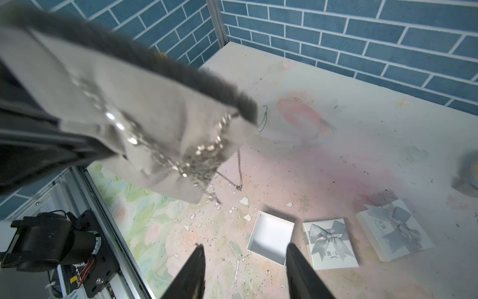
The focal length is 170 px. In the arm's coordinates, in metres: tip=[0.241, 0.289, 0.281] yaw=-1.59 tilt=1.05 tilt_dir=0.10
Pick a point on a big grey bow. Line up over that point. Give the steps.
Big grey bow: at (319, 236)
Spot straight below the gripper: (270, 265)
Offset right in the picture ≈ 0.093 m
Offset up in the picture ≈ 0.042 m
Picture right, in the arm's axes = (cos(yaw), sin(yaw)) = (cos(-1.59), sin(-1.59)) = (-0.019, -1.000)
Picture up, in the arm's axes = (-sin(yaw), cos(yaw)) = (1.000, -0.019)
Move = offset right × picture right + offset up × picture up = 0.093 × (-0.019, -1.000) + 0.042 × (1.000, -0.019) = (0.040, -0.094) m
New position = tip + move = (0.241, 0.289) + (0.040, -0.094) = (0.281, 0.195) m
Length of the move = √(0.040² + (-0.094)²) = 0.102 m
Lined up before moving (within 0.02 m)? 0.102 ≥ 0.02, so no
